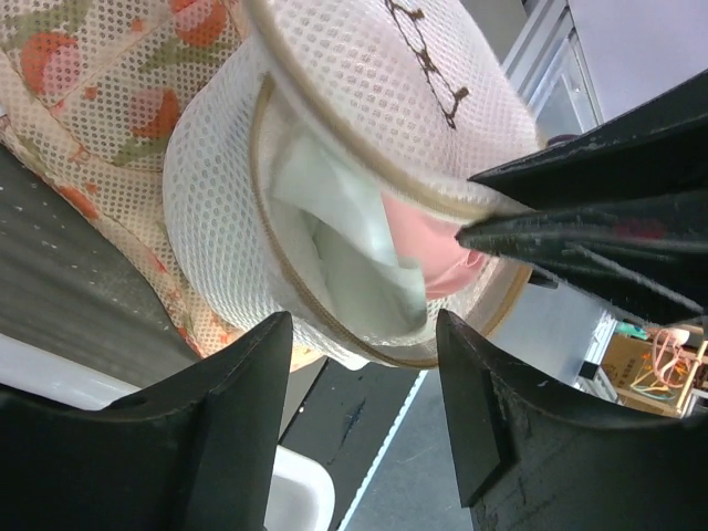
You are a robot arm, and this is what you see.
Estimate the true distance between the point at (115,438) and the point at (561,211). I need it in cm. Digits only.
13.2

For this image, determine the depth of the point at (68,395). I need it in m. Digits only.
0.151

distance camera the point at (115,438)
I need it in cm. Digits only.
4.7

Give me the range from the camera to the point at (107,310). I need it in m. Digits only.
0.250

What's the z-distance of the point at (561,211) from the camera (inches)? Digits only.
5.4

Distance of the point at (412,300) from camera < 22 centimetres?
yes

